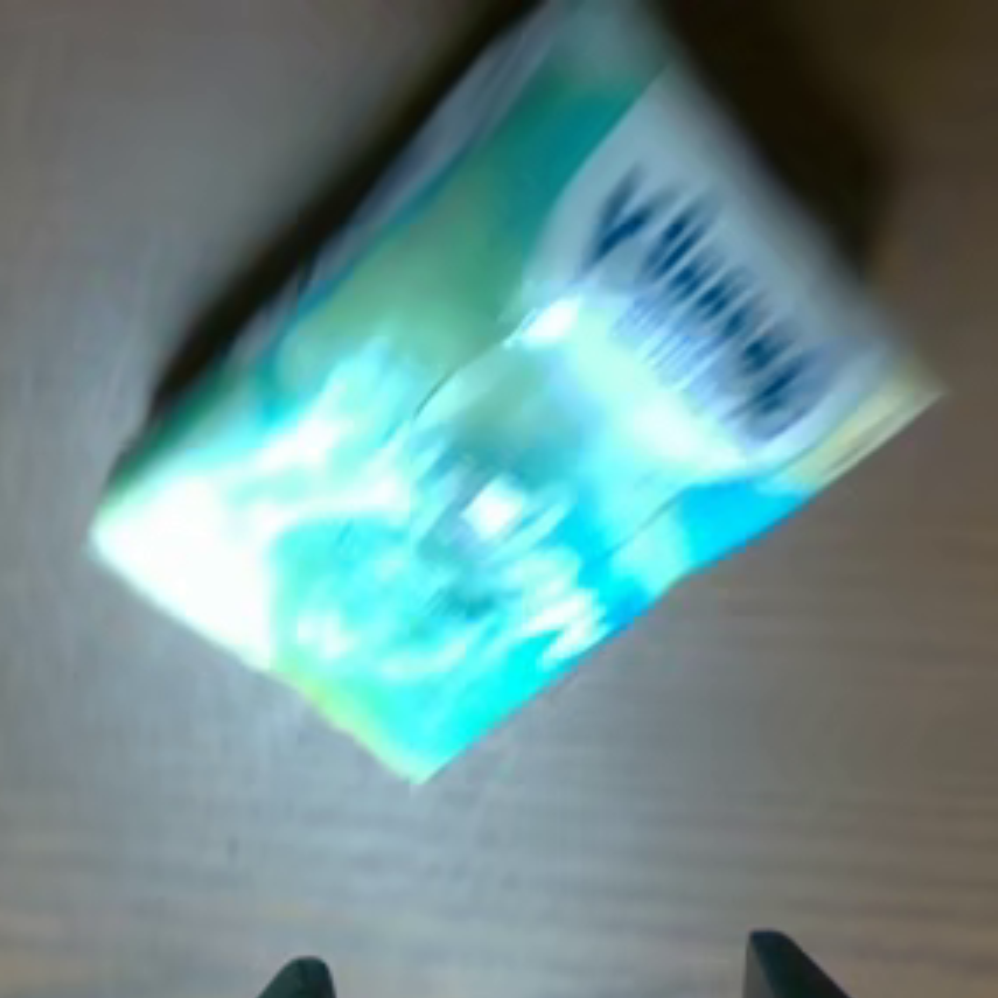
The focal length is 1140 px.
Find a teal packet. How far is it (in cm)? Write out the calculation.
Location: (572, 369)
Edges: (198, 625), (768, 182)
Apparent span = sqrt((768 - 198)^2 + (625 - 182)^2) = 722 px
Physical span ≈ 7.3 cm
Depth = focal length * physical span / apparent span = 1140 * 7.3 / 722 = 11.5 cm
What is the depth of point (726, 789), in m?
0.177
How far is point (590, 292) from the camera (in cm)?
10.3
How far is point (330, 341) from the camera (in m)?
0.108
